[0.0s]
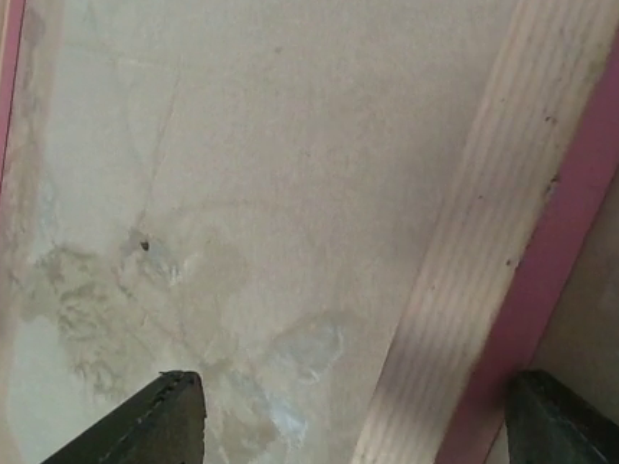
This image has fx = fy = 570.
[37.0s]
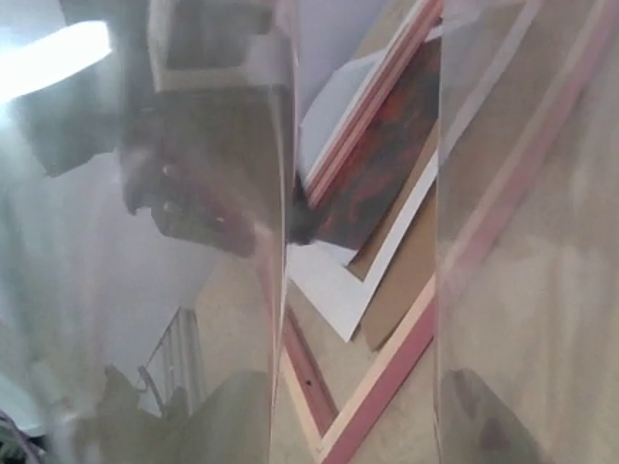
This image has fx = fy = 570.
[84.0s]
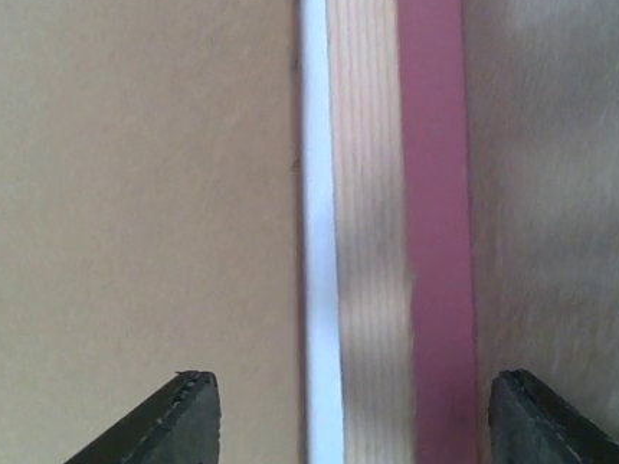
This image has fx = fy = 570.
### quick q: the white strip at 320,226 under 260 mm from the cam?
Yes

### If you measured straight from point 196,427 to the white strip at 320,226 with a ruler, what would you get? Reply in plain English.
Roughly 52 mm.

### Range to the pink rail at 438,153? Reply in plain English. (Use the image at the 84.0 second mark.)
Maybe 94 mm.

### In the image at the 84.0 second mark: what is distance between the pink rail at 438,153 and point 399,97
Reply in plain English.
Roughly 12 mm.

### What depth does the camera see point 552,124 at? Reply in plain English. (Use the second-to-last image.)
The depth is 405 mm.

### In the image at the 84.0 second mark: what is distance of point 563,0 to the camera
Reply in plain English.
The camera is 85 mm from point 563,0.

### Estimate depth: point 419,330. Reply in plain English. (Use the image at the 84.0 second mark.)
It's 90 mm away.

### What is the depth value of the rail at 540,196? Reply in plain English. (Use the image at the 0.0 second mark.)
Depth: 79 mm.

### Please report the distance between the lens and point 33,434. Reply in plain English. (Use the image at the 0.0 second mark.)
Close to 299 mm.

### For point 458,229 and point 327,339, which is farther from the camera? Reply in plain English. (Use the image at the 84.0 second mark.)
I'd go with point 327,339.

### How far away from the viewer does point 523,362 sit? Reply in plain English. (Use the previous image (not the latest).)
It's about 331 mm away.

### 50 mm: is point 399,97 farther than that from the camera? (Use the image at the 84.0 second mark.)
Yes

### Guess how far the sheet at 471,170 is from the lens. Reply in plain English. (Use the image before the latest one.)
About 461 mm.

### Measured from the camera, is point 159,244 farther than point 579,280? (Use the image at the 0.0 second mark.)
Yes

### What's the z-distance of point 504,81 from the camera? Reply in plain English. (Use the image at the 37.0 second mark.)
481 mm, roughly.

